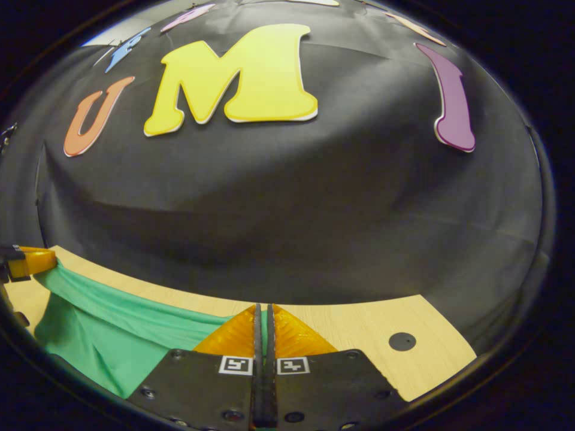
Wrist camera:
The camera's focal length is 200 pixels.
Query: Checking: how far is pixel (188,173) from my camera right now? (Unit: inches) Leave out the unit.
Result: 10.9
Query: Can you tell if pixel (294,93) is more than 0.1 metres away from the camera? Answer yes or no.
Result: yes
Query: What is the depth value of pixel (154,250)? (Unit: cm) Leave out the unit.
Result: 32.7
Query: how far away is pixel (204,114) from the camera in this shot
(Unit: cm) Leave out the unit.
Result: 25.5
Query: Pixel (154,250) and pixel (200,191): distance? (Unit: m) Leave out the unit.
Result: 0.194
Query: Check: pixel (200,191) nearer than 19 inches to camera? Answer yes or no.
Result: yes
